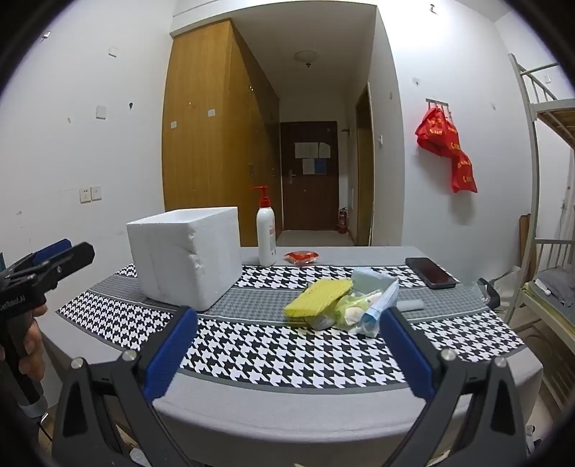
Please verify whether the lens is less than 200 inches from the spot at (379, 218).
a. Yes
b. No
a. Yes
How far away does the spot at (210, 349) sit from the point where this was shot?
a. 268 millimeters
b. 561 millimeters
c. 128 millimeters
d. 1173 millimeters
a. 268 millimeters
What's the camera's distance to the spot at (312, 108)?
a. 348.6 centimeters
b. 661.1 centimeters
a. 348.6 centimeters
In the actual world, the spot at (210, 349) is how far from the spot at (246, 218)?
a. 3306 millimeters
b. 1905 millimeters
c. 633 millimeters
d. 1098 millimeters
b. 1905 millimeters
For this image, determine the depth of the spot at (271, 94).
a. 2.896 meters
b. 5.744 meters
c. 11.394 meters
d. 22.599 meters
a. 2.896 meters
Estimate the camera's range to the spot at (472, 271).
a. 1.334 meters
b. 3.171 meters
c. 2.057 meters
a. 1.334 meters
